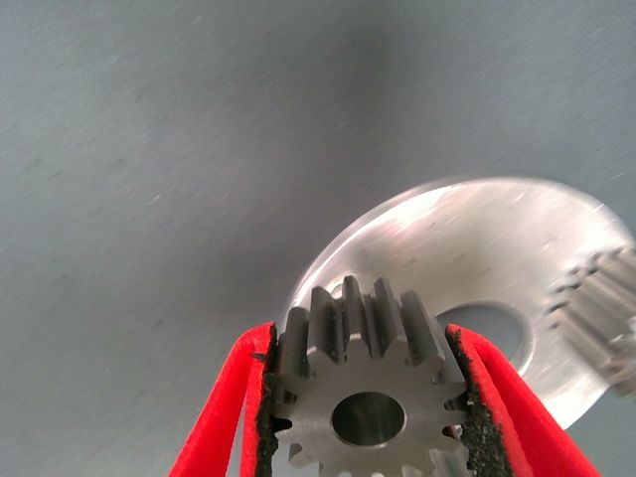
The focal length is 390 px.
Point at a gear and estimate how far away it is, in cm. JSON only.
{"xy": [370, 380], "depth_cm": 7.6}
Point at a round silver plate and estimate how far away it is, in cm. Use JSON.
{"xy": [498, 240], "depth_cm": 13.6}
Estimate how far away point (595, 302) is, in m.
0.136
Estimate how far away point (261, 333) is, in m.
0.085
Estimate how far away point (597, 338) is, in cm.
13.2
